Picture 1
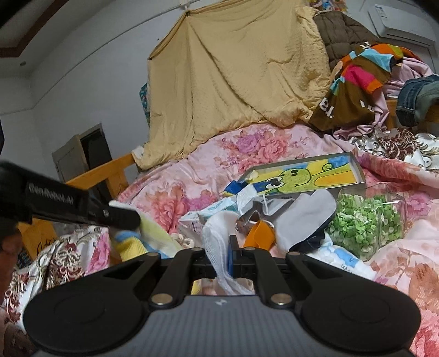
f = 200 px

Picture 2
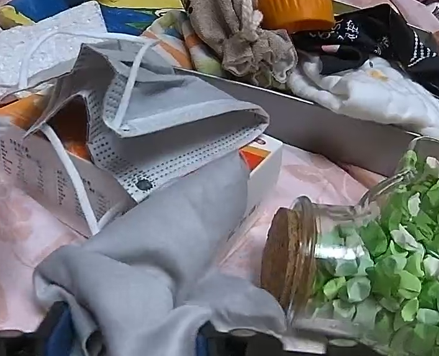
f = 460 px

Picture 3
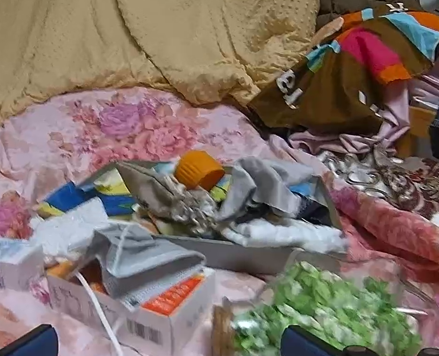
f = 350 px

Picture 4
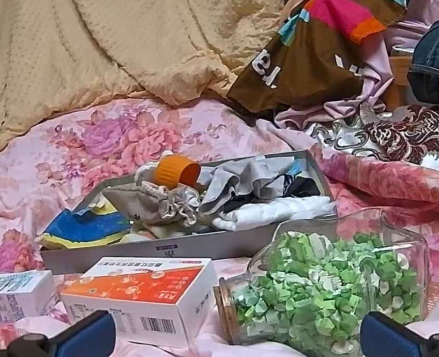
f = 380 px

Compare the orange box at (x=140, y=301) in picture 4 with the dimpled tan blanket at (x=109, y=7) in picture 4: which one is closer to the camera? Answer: orange box
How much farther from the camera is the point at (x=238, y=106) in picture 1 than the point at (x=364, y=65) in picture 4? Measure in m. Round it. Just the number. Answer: 0.35
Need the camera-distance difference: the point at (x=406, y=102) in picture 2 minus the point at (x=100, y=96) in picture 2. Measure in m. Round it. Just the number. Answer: 0.08
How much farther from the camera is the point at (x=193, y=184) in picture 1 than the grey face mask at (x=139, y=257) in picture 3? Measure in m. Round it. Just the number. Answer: 0.51
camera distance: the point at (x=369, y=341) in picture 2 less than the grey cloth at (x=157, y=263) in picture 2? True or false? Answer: false
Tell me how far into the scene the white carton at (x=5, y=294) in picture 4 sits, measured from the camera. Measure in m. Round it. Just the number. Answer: 0.32
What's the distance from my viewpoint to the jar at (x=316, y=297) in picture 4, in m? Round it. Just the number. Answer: 0.26
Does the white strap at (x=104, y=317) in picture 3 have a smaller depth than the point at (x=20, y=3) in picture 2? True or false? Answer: true
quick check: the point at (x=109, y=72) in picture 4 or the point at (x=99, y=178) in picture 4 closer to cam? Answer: point at (x=99, y=178) in picture 4
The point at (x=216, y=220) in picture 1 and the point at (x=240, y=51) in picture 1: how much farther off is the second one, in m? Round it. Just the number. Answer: 0.96
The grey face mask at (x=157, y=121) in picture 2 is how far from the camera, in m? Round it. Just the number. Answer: 0.17
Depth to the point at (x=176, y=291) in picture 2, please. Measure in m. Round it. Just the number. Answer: 0.14
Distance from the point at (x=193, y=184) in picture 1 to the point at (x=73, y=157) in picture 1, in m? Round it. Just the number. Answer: 1.45
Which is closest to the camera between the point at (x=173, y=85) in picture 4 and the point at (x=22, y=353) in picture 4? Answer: point at (x=22, y=353) in picture 4
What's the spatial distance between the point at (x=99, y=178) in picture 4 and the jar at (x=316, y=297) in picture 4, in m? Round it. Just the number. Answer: 0.60
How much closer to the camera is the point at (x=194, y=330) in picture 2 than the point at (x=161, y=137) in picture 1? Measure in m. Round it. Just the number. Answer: 1.08
